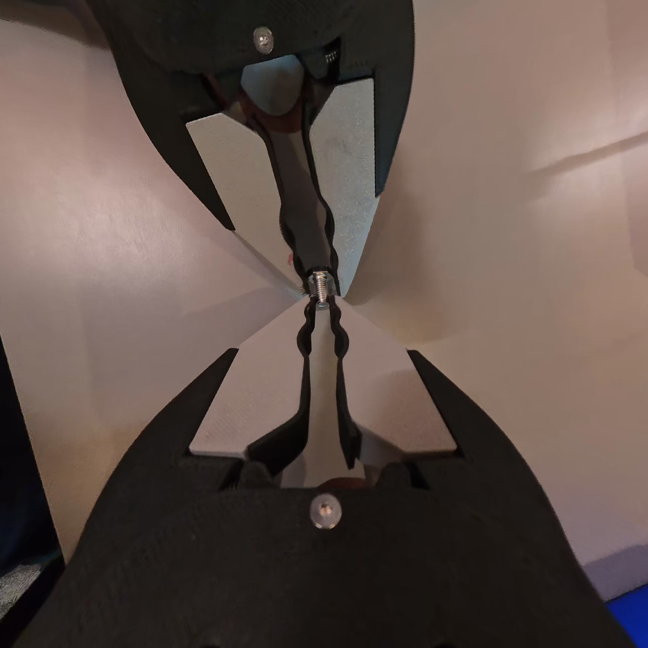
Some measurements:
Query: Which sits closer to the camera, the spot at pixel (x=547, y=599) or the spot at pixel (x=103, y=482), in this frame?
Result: The nearer one is the spot at pixel (x=547, y=599).
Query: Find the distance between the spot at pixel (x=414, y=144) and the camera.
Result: Approximately 19.1 cm.
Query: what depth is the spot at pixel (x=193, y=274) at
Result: It's about 17.0 cm away.
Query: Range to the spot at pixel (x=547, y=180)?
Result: It's roughly 20.7 cm from the lens.
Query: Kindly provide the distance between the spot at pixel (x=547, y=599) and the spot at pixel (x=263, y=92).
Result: Roughly 16.2 cm in a straight line.
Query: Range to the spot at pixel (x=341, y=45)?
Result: Approximately 8.5 cm.
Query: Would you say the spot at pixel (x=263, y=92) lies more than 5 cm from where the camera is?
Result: yes
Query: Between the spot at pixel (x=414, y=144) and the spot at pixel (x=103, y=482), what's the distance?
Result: Close to 29.6 cm.
